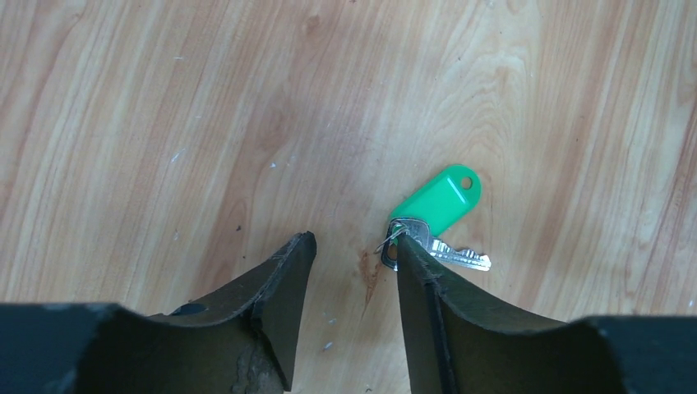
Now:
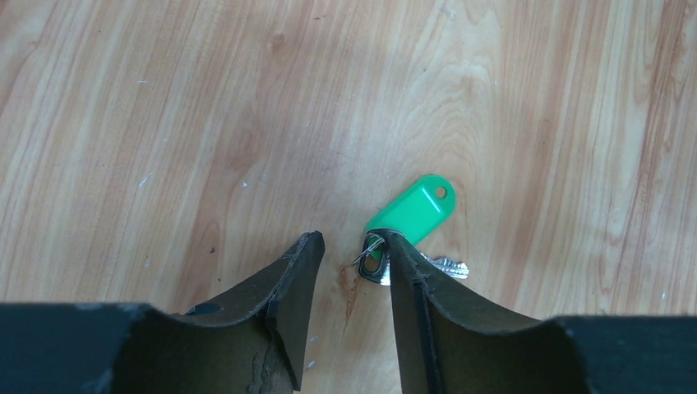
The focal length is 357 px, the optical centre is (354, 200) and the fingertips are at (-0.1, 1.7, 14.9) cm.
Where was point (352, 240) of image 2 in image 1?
[376, 227]
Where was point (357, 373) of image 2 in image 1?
[372, 358]
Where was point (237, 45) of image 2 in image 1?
[273, 25]
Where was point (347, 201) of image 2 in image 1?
[373, 187]
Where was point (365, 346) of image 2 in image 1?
[382, 332]
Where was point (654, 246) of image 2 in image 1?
[685, 252]
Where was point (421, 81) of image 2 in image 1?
[455, 70]
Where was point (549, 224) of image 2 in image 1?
[576, 223]
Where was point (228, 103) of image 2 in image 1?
[260, 84]
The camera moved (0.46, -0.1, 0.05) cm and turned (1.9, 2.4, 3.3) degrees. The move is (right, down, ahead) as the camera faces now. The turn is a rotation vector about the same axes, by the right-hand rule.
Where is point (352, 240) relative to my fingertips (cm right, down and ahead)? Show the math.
Same point in image 1: (376, 227)
Lens distortion: small
Corrected for the turn = (376, 227) rotated by (-1.9, -2.4, -3.3) degrees = (363, 238)
Shift in x = 363 − 352 = 11 px
Pixels from centre = 363 − 354 = 9 px
Depth = (focal length × move right − pixels from centre × move ahead) ÷ shift = (357 × 0.46 − 9 × 0.05) ÷ 11 = (164.22 − 0.45) ÷ 11 = 163.77 ÷ 11 = 14.9 cm
Right of the camera = (x − centre x) × depth ÷ focal length = (352 − 354) × 14.9 ÷ 357 = -0.1 cm
Down from the camera = (y − centre y) × depth ÷ focal length = (240 − 200) × 14.9 ÷ 357 = 1.7 cm
From the fingertips = (right, down, depth) − fingertips = (-0.1, 1.7, 14.9) − (-0.1, 1.7, 14.9) = (0.0, 0.0, 0.0) cm
Between the fingers? yes
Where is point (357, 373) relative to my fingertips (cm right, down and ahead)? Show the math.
Same point in image 1: (372, 358)
Lens distortion: small
Corrected for the turn = (372, 358) rotated by (-1.9, -2.4, -3.3) degrees = (367, 371)
Shift in x = 367 − 357 = 10 px
Pixels from centre = 367 − 354 = 13 px
Depth = (focal length × move right − pixels from centre × move ahead) ÷ shift = (357 × 0.46 − 13 × 0.05) ÷ 10 = (164.22 − 0.65) ÷ 10 = 163.57 ÷ 10 = 16.4 cm
Right of the camera = (x − centre x) × depth ÷ focal length = (357 − 354) × 16.4 ÷ 357 = 0.1 cm
Down from the camera = (y − centre y) × depth ÷ focal length = (373 − 200) × 16.4 ÷ 357 = 7.9 cm
From the fingertips = (right, down, depth) − fingertips = (0.1, 7.9, 16.4) − (-0.1, 1.7, 14.9) = (0.2, 6.2, 1.5) cm
Between the fingers? no
